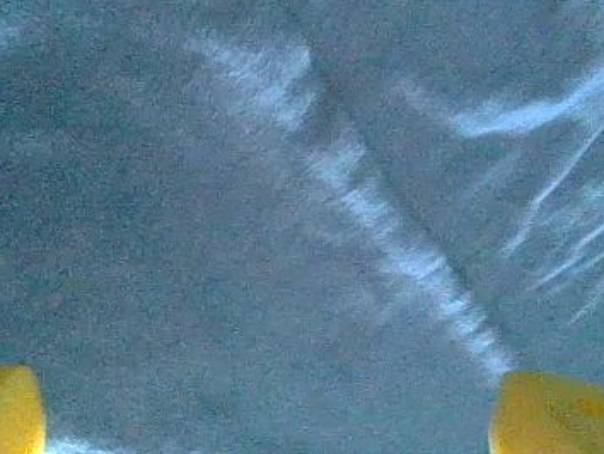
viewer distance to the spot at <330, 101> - 16cm.
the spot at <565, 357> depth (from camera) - 32cm.
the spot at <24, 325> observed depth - 14cm.
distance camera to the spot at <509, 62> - 19cm.
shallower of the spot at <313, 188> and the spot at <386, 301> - The spot at <313, 188>.
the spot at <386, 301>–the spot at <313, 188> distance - 6cm.
